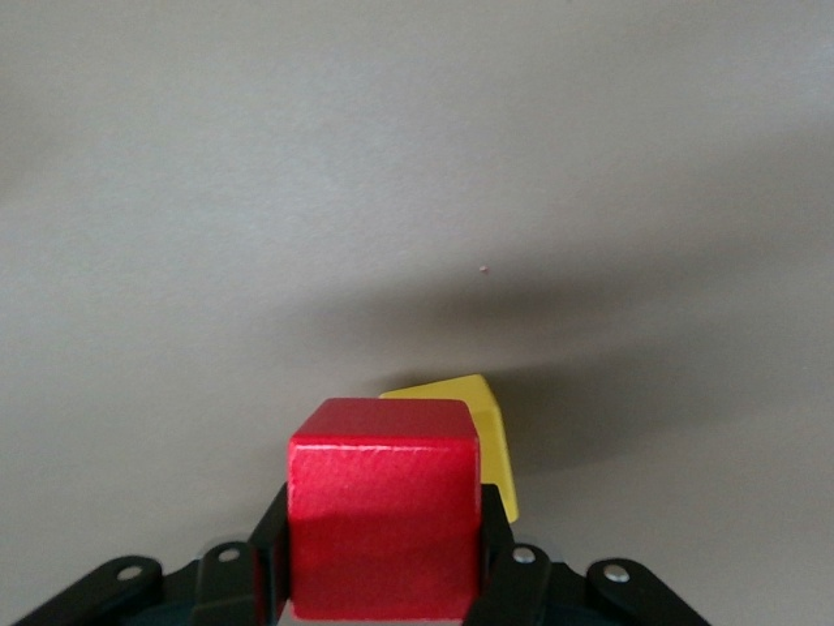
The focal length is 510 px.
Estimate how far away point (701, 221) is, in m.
0.235
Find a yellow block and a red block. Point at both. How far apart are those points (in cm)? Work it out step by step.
Yellow block: at (471, 390), depth ≈ 22.6 cm
Red block: at (383, 492), depth ≈ 13.0 cm
Gap in the image plane ≈ 3.4 cm
Depth gap = 22.6 - 13.0 = 9.6 cm
Total distance = √(gap in the image plane² + depth gap²) = √(3.4² + 9.6²) = 10.2 cm
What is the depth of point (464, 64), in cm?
22.0
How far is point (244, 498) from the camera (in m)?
0.250
